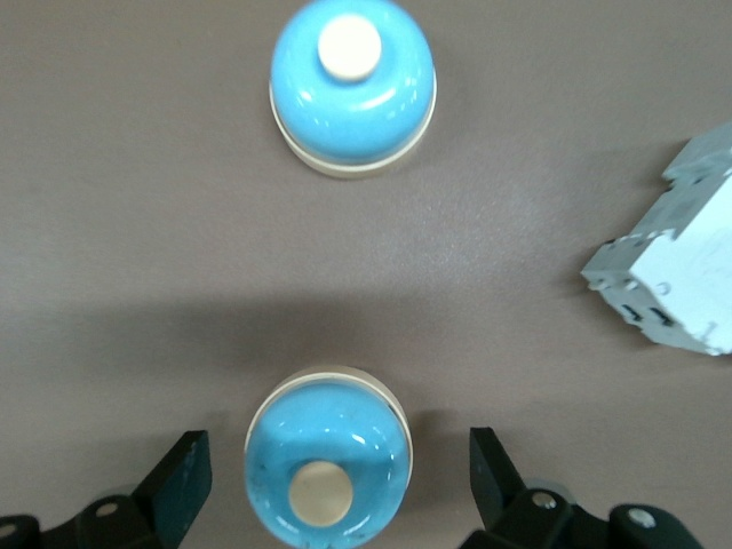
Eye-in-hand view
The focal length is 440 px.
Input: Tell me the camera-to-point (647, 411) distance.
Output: Depth: 176 mm.
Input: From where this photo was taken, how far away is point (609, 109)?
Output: 177 mm, roughly.
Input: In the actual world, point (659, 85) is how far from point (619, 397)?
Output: Somewhere around 127 mm.
